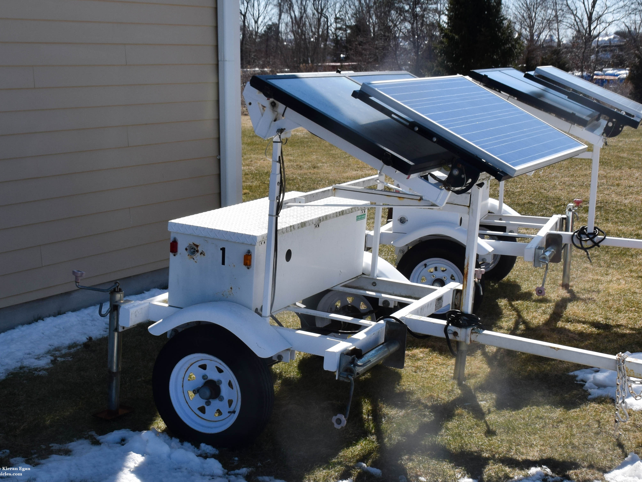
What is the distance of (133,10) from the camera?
21.8 ft

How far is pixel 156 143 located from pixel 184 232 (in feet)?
9.73

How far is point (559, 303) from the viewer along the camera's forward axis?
22.9 ft

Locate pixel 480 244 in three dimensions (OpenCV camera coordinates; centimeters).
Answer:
(144, 3, 617)

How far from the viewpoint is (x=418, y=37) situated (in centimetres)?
3682

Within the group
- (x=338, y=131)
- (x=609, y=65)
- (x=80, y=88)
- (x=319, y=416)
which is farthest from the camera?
(x=609, y=65)

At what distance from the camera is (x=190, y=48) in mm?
7174

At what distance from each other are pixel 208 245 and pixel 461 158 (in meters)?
1.65

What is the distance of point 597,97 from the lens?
6731mm

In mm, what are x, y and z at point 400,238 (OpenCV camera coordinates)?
(779, -29, 6708)

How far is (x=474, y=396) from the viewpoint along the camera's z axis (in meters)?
4.91

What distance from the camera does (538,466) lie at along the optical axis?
156 inches

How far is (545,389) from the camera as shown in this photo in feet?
16.4

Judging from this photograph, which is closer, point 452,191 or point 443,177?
point 452,191

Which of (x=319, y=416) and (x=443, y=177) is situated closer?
(x=319, y=416)

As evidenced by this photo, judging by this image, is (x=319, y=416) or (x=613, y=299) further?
(x=613, y=299)

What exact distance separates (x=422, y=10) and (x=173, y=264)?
116 feet

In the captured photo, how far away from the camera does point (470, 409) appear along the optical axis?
15.4ft

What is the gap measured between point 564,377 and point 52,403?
3.71 meters

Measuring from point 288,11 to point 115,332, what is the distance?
3994cm

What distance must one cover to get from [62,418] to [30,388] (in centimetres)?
60

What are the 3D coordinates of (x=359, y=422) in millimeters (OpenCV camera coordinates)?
(254, 1206, 4567)

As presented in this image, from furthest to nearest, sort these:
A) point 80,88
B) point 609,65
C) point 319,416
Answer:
point 609,65 > point 80,88 > point 319,416
